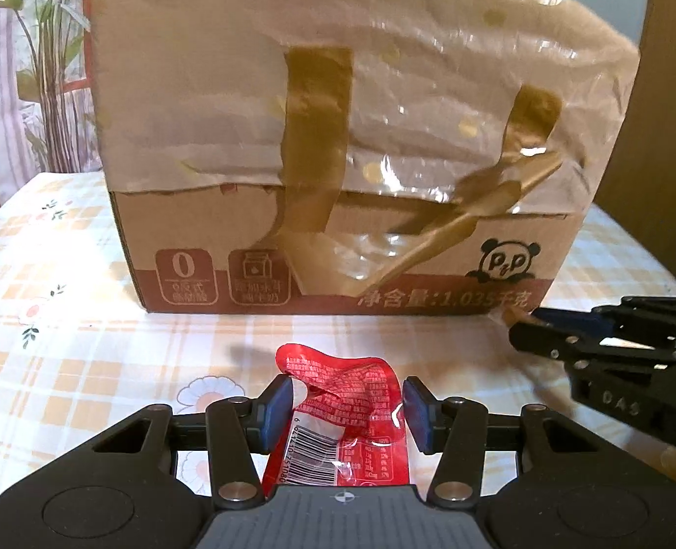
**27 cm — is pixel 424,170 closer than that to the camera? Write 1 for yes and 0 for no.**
1

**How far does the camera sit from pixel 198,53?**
The depth is 13.0 cm.

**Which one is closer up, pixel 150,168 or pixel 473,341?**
I'd say pixel 150,168.

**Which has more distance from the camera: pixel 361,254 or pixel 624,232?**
I think pixel 624,232.

